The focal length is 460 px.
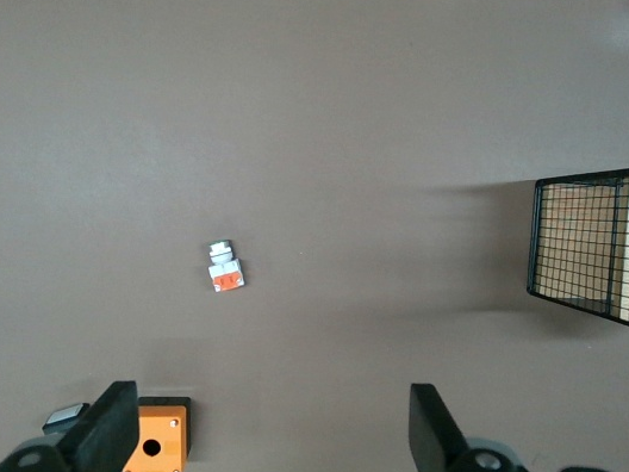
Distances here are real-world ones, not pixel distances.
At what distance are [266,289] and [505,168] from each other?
1.184ft

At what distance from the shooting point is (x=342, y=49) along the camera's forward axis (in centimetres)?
60.1

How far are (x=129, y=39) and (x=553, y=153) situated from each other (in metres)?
0.580

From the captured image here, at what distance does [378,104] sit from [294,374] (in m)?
0.378

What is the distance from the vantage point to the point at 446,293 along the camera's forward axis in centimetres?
63.3

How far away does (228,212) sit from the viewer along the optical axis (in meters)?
0.604

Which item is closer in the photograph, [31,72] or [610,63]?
[31,72]

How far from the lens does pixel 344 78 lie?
1.981ft

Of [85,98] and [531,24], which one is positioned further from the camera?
[531,24]

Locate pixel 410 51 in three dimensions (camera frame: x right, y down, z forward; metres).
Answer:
(0.126, -0.242, 0.608)

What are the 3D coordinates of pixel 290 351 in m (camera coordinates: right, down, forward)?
(-0.033, 0.155, 0.622)

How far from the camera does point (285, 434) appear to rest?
24.77 inches

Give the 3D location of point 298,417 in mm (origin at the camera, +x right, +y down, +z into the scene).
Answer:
(-22, 248, 629)

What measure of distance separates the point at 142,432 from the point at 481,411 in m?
0.453

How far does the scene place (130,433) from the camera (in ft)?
0.474

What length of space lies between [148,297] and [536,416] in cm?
56.2

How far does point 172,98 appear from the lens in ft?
1.931

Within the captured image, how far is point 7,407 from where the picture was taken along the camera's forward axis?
1.961 feet

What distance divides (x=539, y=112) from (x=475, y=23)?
0.146 metres

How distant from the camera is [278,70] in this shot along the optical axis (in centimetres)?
59.7
